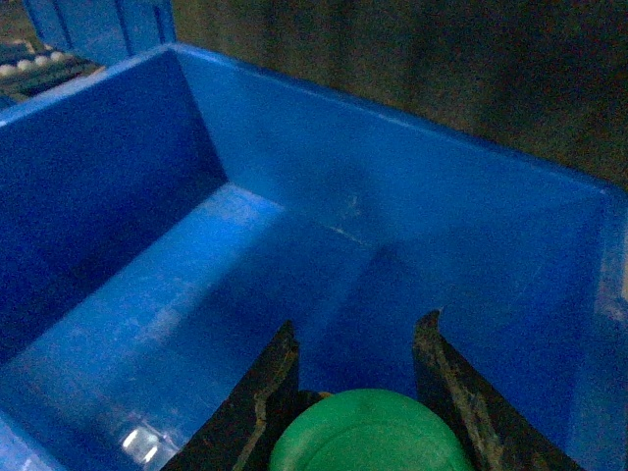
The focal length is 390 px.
What depth would a depth sensor at the camera report for the spot at pixel column 285, row 106? Use inches.
15.9
Of the two, the spot at pixel column 485, row 213 and the spot at pixel column 458, row 443, which is closest to the camera?
spot at pixel column 458, row 443
Say the depth of the spot at pixel column 419, row 271. Use inches.
16.9
Tell me the distance from the viewpoint to the spot at pixel column 601, row 233. Use inches.
10.6
how far between the spot at pixel column 458, row 443 and the spot at pixel column 485, row 213
Use inches.
12.2
depth from camera for the spot at pixel column 130, row 409
Use inches.
13.1
